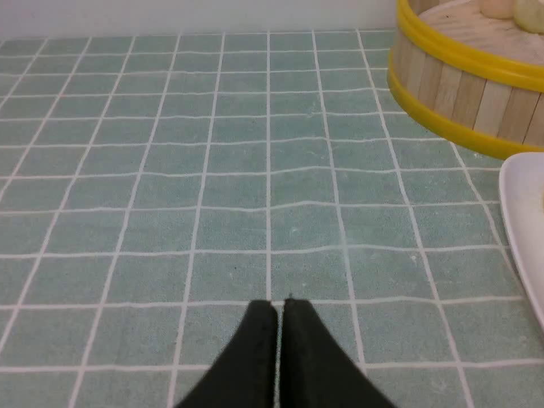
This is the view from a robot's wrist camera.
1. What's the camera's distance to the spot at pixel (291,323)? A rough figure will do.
approx. 0.10 m
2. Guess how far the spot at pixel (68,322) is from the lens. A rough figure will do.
approx. 0.28 m
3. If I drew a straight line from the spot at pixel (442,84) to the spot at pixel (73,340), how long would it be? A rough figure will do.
approx. 0.31 m
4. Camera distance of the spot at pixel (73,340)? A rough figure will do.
approx. 0.27 m
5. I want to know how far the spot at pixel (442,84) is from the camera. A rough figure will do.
approx. 0.39 m
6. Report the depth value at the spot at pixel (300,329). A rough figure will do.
approx. 0.10 m
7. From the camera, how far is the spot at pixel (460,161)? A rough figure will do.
approx. 0.38 m
